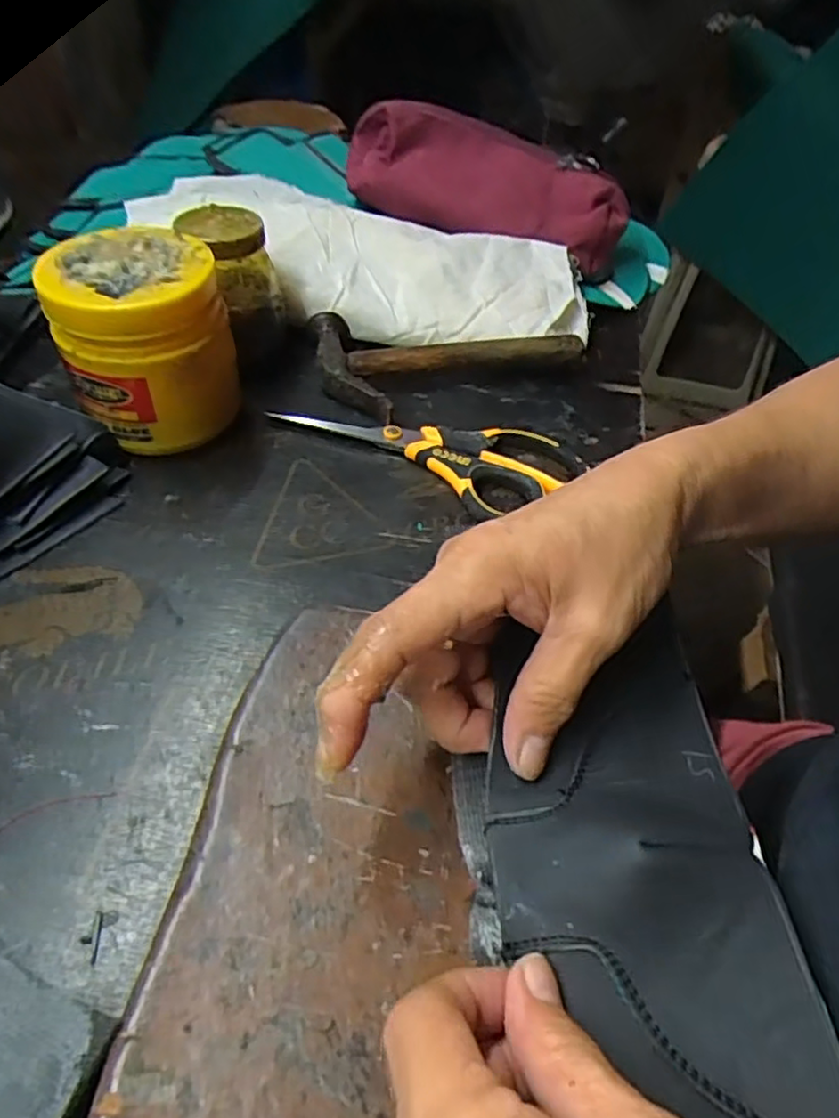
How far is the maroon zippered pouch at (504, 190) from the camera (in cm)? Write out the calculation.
Edges: (350, 140), (625, 227)
Actual size ≈ 23.7 cm
Size in the image = √((625 - 350)² + (227 - 140)²) = 288 px
Focal length ≈ 670 px
Distance from the camera = focal length · actual size / size in the image = 670 · 23.7 / 288 = 55.1 cm
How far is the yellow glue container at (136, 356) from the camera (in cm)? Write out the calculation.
Edges: (111, 228), (172, 454)
Actual size ≈ 13.7 cm
Size in the image = √((172 - 111)² + (454 - 228)²) = 234 px
Distance from the camera = focal length · actual size / size in the image = 670 · 13.7 / 234 = 39.2 cm
